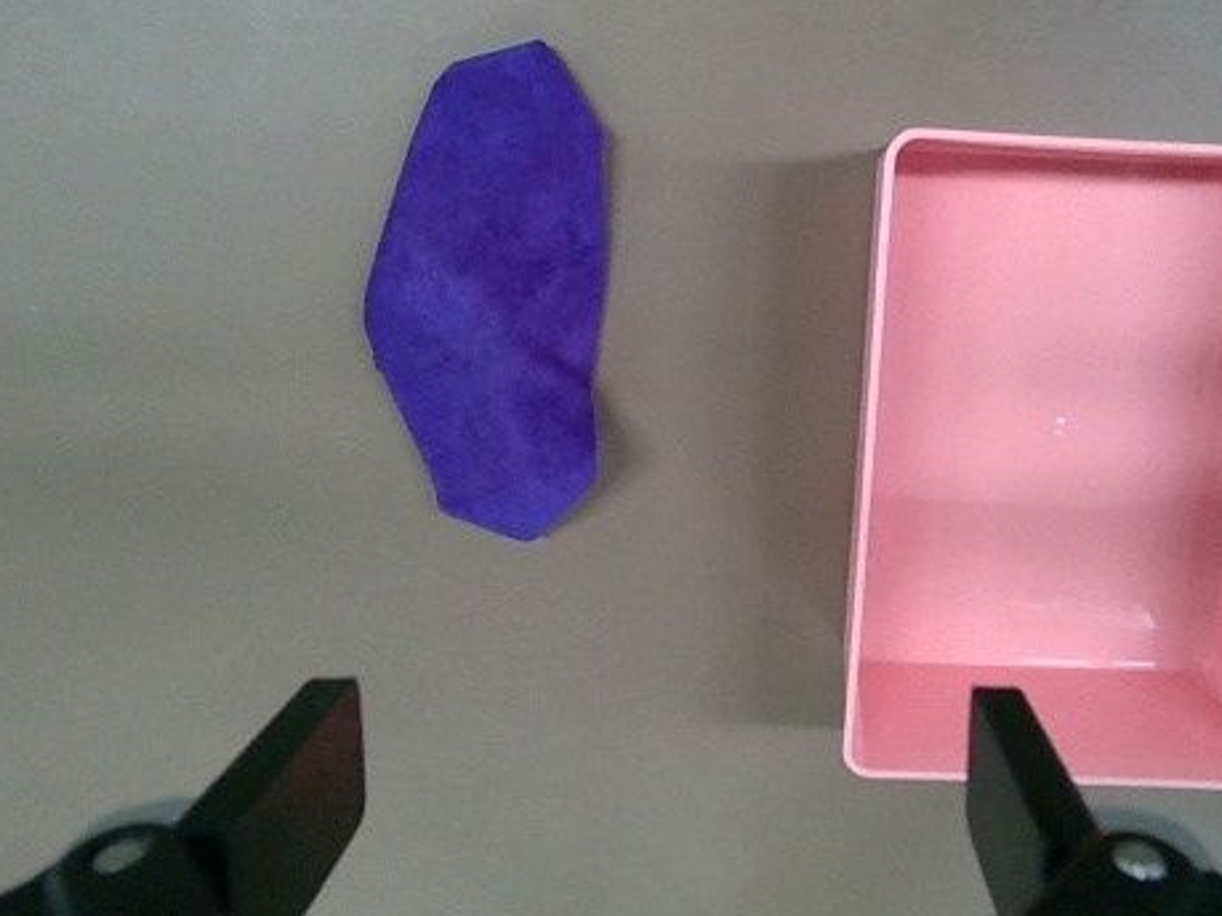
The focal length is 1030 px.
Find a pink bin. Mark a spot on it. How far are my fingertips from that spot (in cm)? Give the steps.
Where the fingertips would meet: at (676, 706), depth ≈ 16.4 cm
Pink bin: at (1130, 339), depth ≈ 56.8 cm
Forward = object depth - fingertip depth = 56.8 - 16.4 = 40.4 cm
Right of the fingertips ≈ 22.4 cm
Down from the fingertips ≈ -5.5 cm
Distance = sqrt(forward^2 + right^2 + down^2) = sqrt(40.4^2 + 22.4^2 + (-5.5)^2) = 46.5 cm
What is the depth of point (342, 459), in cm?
59.0
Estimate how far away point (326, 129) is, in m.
0.55
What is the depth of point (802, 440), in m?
0.58
